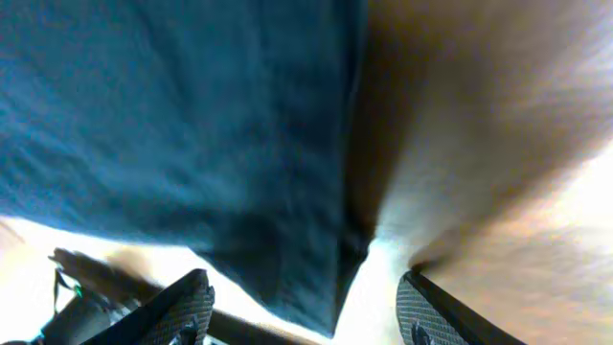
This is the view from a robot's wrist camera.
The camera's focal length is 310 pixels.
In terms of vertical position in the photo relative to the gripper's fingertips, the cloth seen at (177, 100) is further up.
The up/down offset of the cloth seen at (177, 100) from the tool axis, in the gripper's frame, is 5 cm up.
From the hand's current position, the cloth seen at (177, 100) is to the left.
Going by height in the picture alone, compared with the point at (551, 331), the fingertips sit higher.
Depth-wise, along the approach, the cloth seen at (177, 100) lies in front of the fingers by 1 cm.
